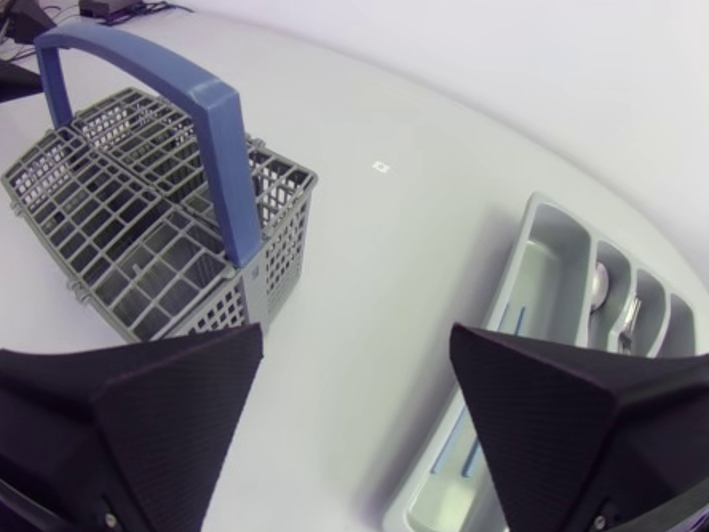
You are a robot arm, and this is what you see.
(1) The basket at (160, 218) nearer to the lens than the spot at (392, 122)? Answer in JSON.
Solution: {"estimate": true}
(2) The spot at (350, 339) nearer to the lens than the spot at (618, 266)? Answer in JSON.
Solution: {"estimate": true}
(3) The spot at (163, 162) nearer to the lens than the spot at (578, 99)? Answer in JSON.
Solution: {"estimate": true}
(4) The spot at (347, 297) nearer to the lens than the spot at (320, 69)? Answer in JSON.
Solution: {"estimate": true}
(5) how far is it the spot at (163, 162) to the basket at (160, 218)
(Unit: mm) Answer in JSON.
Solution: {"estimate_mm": 49}
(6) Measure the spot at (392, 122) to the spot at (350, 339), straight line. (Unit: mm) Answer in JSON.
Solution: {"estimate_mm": 334}
